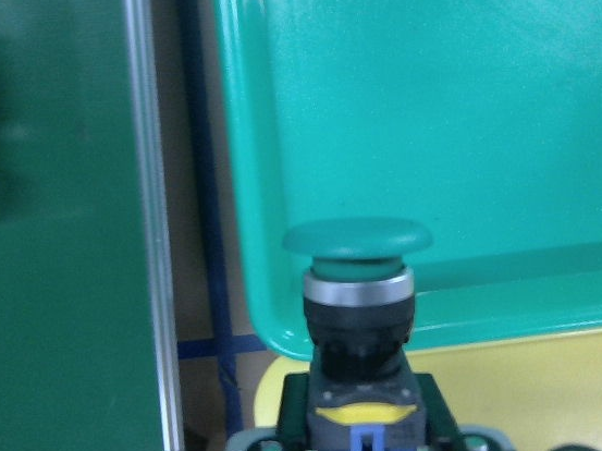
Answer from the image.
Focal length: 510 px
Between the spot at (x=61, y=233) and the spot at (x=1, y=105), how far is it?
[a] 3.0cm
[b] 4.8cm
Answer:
b
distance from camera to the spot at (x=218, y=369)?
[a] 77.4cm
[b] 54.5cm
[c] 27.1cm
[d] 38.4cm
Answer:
c
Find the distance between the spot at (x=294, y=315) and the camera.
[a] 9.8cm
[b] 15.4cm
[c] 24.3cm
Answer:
c
